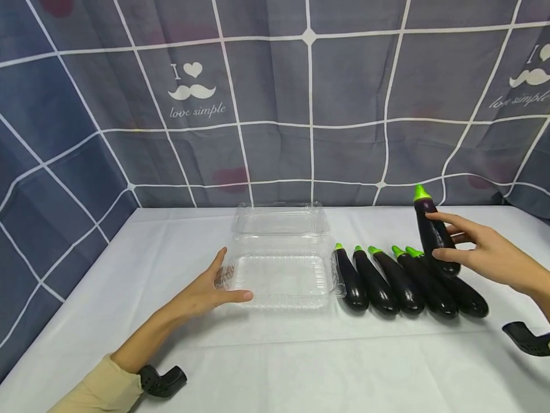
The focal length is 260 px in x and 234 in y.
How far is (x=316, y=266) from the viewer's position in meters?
0.528

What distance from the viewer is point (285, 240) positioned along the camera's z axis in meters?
0.588

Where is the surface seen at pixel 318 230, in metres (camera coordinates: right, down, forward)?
(0.100, 0.063, 0.618)

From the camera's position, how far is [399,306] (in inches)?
16.90

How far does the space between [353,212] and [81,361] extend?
2.064 ft

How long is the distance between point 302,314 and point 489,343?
275mm

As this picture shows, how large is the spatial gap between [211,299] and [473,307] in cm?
40.3

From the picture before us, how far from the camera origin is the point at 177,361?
0.387m

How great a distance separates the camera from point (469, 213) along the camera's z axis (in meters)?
0.627

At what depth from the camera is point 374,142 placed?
0.550m

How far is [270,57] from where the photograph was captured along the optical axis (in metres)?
0.456

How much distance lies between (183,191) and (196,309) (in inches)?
15.42

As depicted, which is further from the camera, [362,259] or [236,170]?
[236,170]

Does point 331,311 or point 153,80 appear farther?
point 153,80

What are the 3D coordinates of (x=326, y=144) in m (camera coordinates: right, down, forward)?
(0.110, -0.145, 0.565)

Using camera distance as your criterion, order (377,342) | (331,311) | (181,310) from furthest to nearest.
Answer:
(331,311)
(377,342)
(181,310)

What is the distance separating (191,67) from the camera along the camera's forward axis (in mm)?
480

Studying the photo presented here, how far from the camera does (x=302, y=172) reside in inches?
25.01

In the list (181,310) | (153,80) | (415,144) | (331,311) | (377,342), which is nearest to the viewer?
(181,310)

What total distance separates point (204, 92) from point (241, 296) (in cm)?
42.1

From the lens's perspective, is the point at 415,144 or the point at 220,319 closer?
the point at 220,319

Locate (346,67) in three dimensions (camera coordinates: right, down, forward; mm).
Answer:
(124, -267, 462)

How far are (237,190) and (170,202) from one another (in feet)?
0.634
